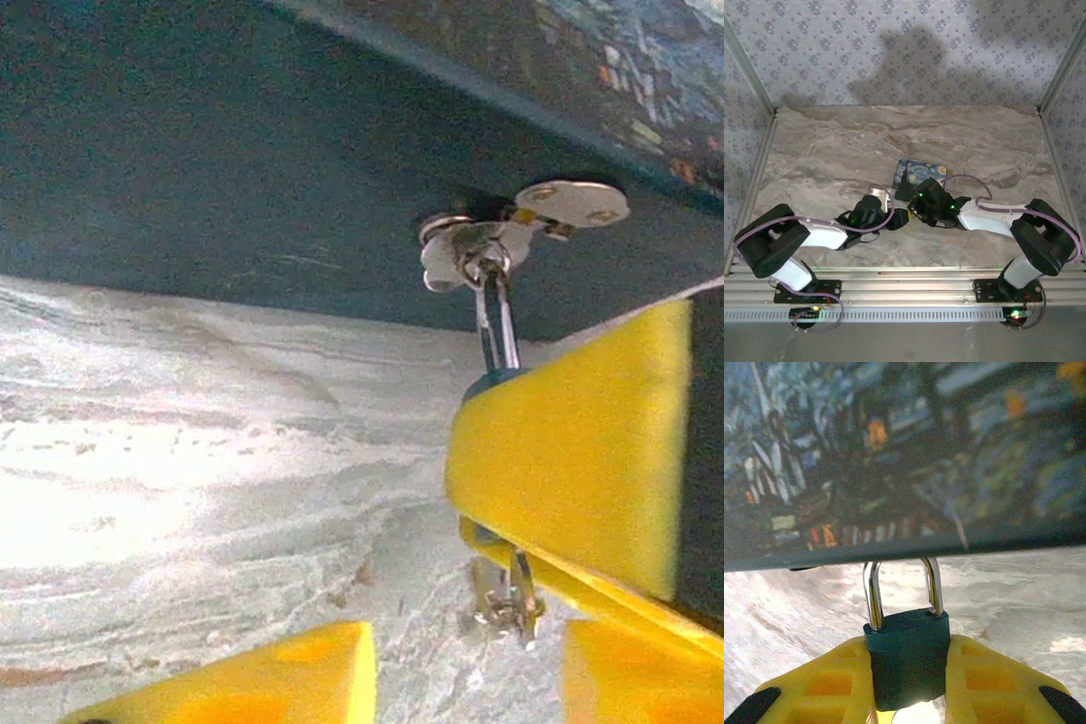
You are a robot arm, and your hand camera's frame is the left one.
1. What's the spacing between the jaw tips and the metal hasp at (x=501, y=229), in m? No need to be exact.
0.06m
